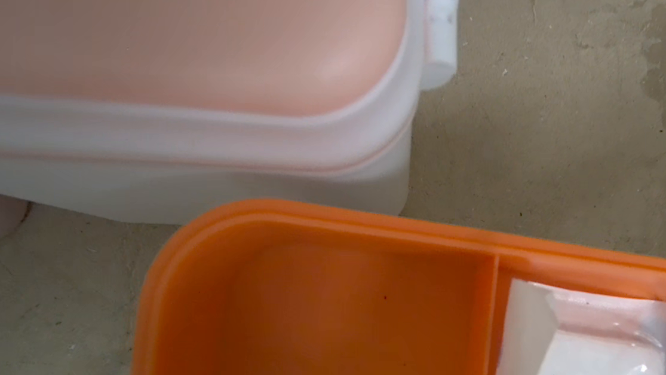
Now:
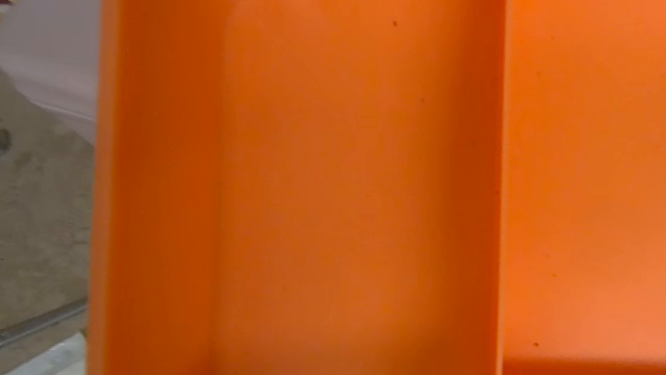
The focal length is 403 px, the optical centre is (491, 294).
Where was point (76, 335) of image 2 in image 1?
out of view
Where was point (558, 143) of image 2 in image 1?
out of view
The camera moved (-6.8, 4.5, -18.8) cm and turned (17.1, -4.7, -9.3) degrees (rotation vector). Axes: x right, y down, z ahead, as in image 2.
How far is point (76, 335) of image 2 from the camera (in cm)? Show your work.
Match in image 1: out of view, so can't triangulate
Depth by eye ~ 34.6 cm
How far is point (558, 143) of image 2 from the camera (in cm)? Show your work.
Match in image 1: out of view, so can't triangulate
Depth by eye ~ 10.7 cm
